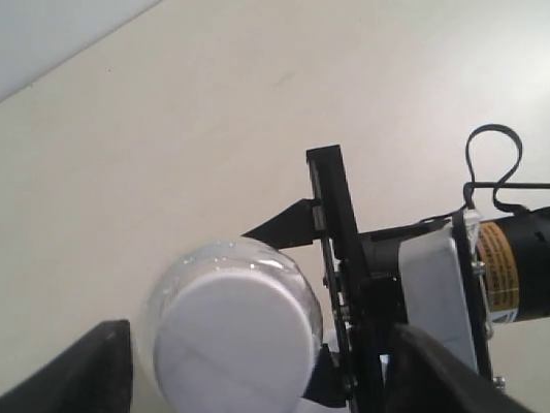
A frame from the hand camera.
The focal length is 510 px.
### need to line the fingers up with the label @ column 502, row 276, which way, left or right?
Right, judging by the image.

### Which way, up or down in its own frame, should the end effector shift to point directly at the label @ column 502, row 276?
Move down.

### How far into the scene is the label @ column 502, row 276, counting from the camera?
Approximately 9.8in.

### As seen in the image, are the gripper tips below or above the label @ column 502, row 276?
The gripper tips appear below the label @ column 502, row 276 in the image.

